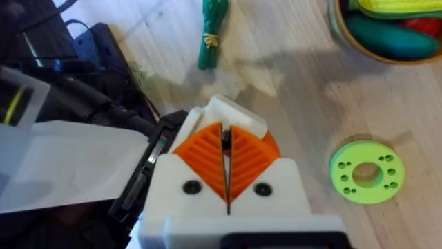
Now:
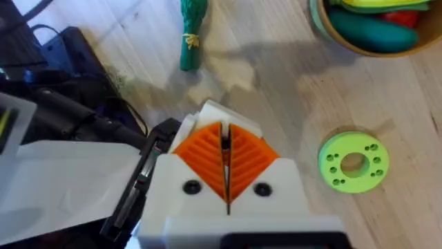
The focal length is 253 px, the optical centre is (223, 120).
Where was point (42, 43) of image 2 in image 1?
[74, 37]
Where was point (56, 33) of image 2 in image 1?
[87, 28]
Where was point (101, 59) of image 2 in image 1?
[126, 55]
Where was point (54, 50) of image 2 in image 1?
[84, 44]
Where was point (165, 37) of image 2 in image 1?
[186, 36]
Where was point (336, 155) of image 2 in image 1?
[349, 163]
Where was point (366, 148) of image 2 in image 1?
[380, 158]
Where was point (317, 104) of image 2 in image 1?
[332, 110]
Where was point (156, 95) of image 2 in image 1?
[174, 92]
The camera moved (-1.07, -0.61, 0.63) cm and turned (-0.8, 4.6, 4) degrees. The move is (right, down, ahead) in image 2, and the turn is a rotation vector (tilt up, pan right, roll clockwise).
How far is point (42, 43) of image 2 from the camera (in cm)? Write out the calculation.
Match in image 1: (74, 37)
Lens distortion: small
Without the rotation = (74, 37) rotated by (0.8, -4.6, -4) degrees = (38, 40)
Disparity in x = 38 - 42 = -4 px, too small to triangulate
Estimated depth ≈ 38.5 cm
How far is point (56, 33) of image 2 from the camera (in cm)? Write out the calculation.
Match in image 1: (87, 28)
Lens distortion: small
Without the rotation = (87, 28) rotated by (0.8, -4.6, -4) degrees = (52, 30)
Disparity in x = 52 - 56 = -4 px, too small to triangulate
Estimated depth ≈ 37.8 cm
